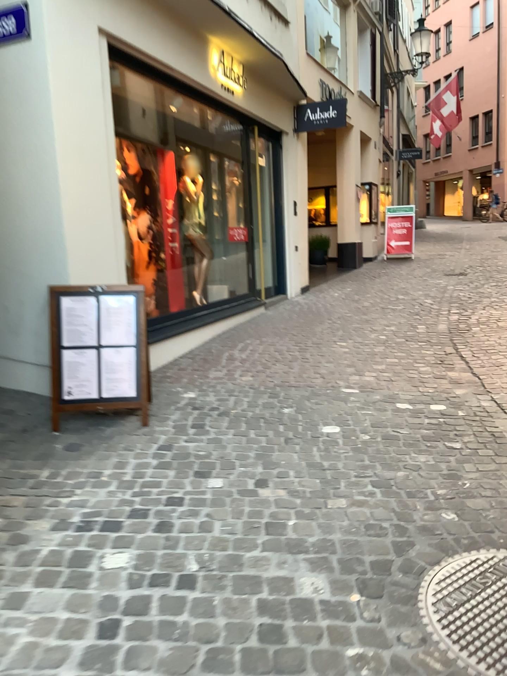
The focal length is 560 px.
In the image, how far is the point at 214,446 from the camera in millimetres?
3064

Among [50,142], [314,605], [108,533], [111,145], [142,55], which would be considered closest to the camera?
[314,605]

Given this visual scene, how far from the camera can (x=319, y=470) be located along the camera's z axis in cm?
277

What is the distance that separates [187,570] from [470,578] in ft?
3.23

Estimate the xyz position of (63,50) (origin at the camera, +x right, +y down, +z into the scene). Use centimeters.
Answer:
(-120, -178, 358)

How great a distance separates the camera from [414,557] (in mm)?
2076

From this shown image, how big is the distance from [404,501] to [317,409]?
1198 mm

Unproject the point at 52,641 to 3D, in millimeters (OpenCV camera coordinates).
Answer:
(-595, 927, 1681)

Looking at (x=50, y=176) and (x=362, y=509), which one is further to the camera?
(x=50, y=176)

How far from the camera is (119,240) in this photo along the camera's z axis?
4082 millimetres

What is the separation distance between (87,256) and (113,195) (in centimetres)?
51

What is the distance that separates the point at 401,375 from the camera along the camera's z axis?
4270 mm

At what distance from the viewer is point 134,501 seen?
2.45 m

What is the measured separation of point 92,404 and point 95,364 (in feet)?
0.76

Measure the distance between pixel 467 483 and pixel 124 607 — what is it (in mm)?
1622

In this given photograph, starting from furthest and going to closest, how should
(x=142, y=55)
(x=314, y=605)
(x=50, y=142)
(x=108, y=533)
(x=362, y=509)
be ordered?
(x=142, y=55) > (x=50, y=142) > (x=362, y=509) > (x=108, y=533) > (x=314, y=605)

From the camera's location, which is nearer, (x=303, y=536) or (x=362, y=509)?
(x=303, y=536)

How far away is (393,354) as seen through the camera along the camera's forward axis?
4844mm

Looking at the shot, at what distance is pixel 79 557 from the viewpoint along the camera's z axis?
206 centimetres

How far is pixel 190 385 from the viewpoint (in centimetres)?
414

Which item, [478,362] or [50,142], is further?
[478,362]

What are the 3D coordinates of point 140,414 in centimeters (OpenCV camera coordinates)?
(-68, 51, 340)

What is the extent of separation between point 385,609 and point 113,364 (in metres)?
2.10
